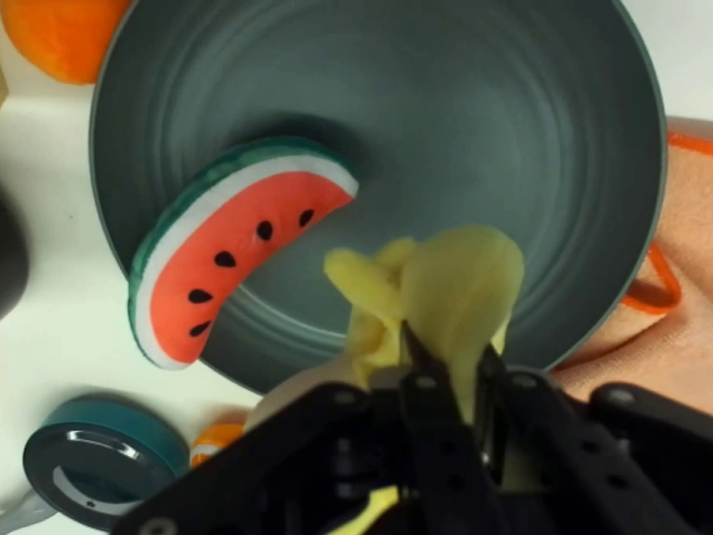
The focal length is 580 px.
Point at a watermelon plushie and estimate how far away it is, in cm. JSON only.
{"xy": [279, 183], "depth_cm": 24.8}
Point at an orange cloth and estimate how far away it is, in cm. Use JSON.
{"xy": [693, 341], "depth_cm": 28.9}
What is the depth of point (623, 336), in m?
0.305
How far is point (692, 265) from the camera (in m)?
0.293
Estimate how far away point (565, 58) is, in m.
0.242
